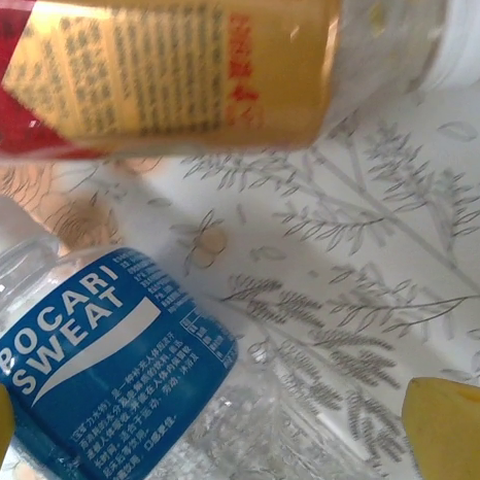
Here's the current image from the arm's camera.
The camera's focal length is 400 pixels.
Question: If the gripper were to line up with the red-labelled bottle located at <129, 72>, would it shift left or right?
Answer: Left.

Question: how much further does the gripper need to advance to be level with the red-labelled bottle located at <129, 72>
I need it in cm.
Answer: About 3.2 cm.

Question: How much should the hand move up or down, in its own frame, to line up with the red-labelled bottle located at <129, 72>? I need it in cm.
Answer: 6.9 cm up.

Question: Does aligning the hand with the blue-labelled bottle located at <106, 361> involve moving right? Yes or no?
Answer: No.

